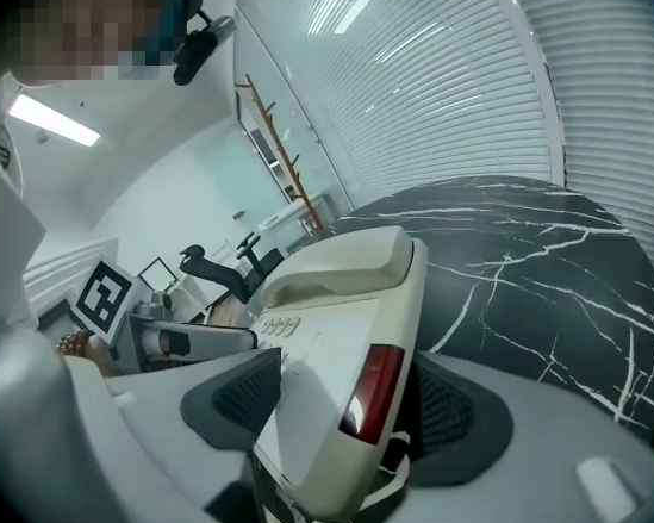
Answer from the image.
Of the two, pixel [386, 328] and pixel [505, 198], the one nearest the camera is pixel [386, 328].
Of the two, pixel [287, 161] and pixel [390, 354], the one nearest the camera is pixel [390, 354].
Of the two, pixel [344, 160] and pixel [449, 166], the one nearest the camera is pixel [449, 166].
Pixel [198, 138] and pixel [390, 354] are 388.1 centimetres apart.
